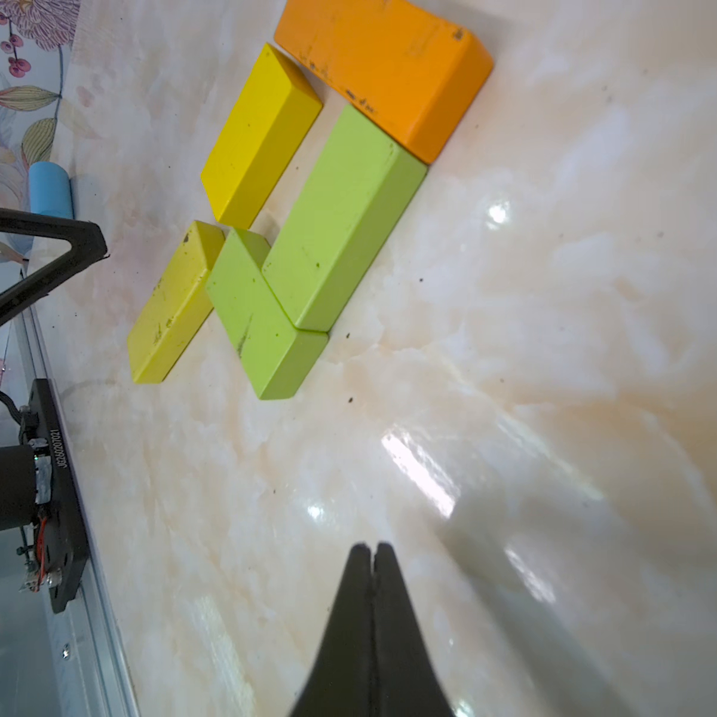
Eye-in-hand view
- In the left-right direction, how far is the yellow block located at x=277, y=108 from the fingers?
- 0.038 metres to the left
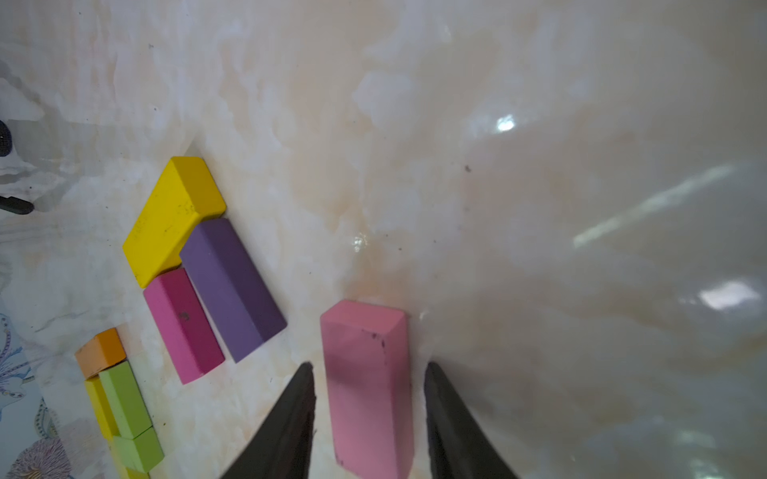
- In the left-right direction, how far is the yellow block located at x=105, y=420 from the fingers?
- 0.271 metres to the left
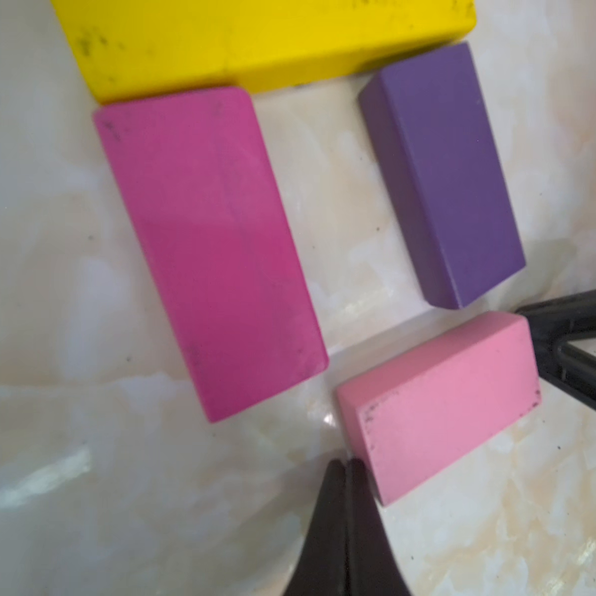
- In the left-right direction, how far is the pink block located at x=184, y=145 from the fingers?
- 0.031 metres to the left
